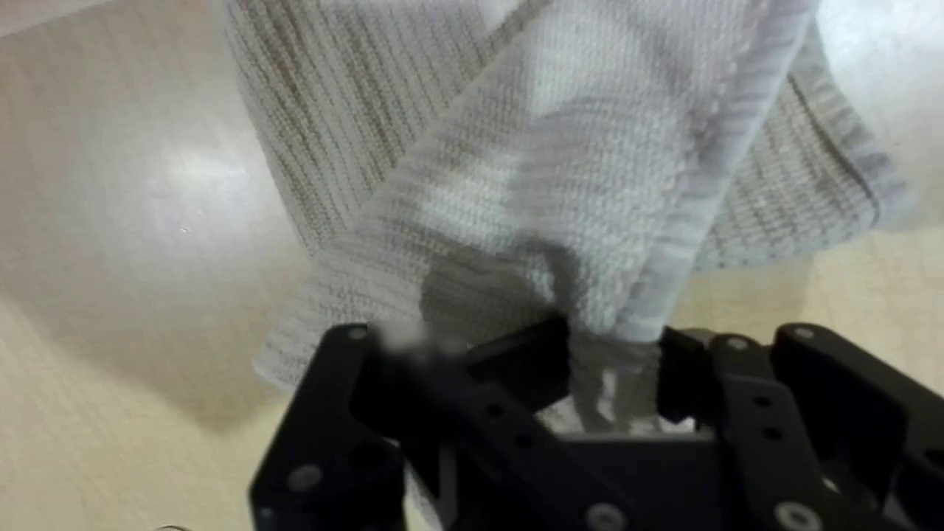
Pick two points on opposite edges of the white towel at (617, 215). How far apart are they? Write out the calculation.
Real span ≈ 24.6 cm
Opposite edges: (289, 215), (889, 215)
Span in the image = 889 - 289 = 600 px
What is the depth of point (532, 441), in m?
0.092
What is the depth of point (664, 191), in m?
0.145
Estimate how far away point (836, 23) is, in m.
0.193
